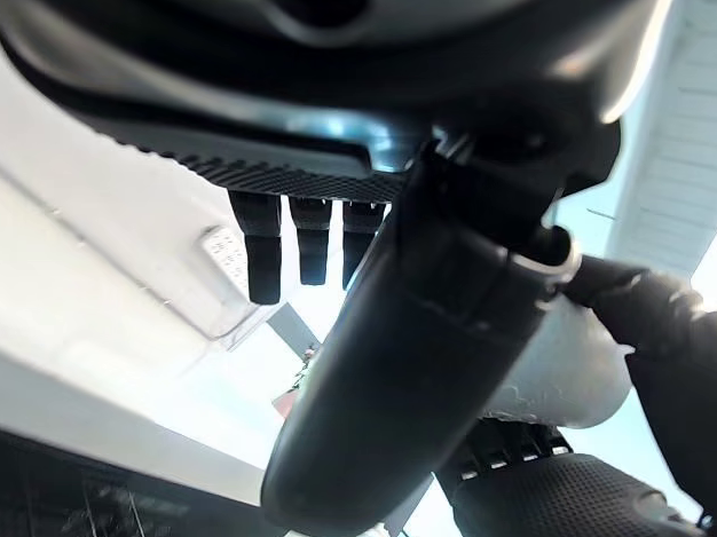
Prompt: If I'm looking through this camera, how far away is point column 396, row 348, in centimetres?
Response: 6.5 centimetres

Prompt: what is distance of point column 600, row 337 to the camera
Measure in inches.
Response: 6.7 inches

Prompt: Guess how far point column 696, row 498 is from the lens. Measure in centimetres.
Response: 11.9 centimetres

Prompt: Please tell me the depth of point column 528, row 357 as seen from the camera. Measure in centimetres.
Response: 15.8 centimetres

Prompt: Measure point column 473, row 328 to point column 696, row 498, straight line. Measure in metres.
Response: 0.144 metres

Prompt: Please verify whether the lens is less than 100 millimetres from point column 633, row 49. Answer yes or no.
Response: yes

